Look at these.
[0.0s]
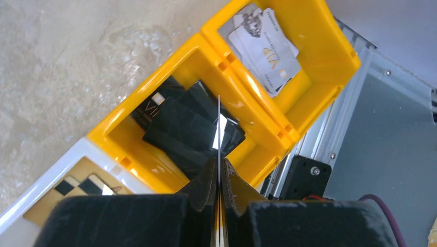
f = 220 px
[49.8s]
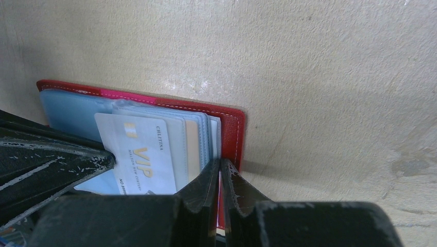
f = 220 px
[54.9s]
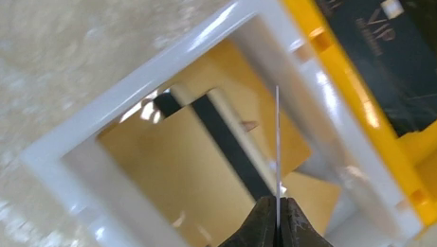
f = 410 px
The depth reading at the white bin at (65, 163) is 17 centimetres.
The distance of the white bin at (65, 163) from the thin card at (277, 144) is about 11 centimetres.
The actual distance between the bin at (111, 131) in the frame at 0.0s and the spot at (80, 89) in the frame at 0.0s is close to 8 centimetres.
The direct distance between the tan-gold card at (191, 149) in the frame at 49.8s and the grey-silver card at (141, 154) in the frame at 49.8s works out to 4 centimetres.
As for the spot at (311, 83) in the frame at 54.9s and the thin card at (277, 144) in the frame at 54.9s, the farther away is the thin card at (277, 144) in the frame at 54.9s.
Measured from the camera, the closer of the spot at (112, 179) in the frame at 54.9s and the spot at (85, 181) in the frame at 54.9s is the spot at (85, 181) in the frame at 54.9s.
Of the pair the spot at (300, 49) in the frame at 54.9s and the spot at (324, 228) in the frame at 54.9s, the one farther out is the spot at (324, 228) in the frame at 54.9s.
